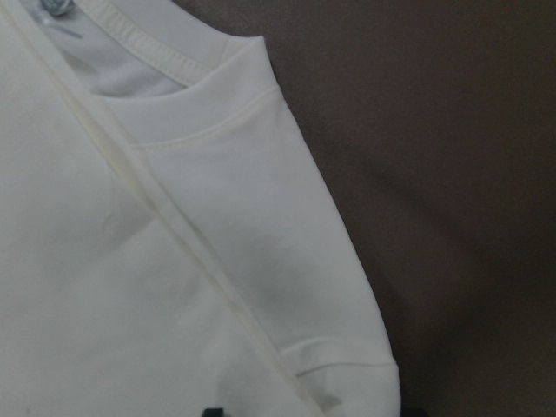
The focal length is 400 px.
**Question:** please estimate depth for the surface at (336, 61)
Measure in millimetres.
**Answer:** 169 mm.

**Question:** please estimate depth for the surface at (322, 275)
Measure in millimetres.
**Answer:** 159 mm.

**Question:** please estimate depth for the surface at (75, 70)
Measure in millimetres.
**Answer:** 179 mm.

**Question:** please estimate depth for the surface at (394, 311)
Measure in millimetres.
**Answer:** 156 mm.

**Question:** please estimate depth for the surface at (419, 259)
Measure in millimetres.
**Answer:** 158 mm.

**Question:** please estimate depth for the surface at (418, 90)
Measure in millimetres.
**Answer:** 165 mm.

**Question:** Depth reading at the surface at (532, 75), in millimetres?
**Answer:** Looks like 162 mm.

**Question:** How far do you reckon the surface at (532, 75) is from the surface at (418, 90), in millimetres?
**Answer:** About 46 mm apart.

